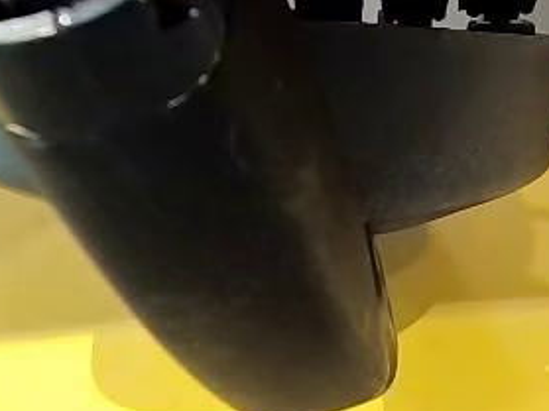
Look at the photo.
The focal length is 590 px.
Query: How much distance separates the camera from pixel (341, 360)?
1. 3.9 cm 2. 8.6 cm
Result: 2.
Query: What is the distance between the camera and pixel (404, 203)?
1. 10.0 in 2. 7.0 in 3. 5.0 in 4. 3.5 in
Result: 4.
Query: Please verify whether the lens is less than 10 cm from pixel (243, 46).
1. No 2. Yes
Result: 2.
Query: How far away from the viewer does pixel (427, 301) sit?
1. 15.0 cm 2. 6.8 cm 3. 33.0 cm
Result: 1.
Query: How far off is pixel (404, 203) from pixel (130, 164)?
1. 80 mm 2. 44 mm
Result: 2.
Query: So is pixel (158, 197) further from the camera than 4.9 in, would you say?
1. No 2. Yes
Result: 1.
